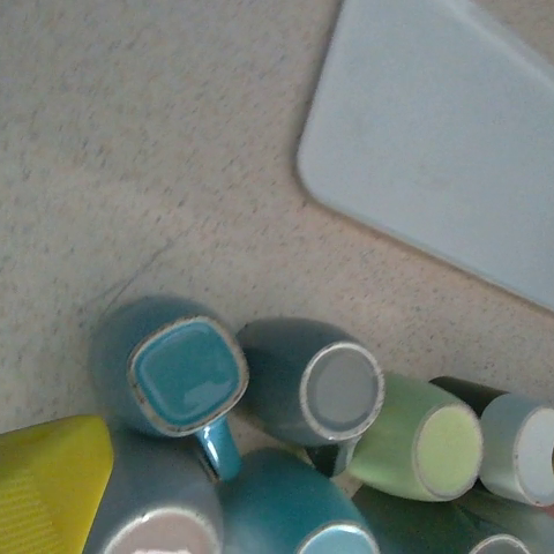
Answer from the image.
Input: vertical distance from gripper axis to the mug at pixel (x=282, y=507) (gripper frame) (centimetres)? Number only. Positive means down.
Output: 15.3
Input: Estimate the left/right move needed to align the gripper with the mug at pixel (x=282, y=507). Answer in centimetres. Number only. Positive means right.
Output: -2.6
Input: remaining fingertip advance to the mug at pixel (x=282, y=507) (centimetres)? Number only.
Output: 9.4
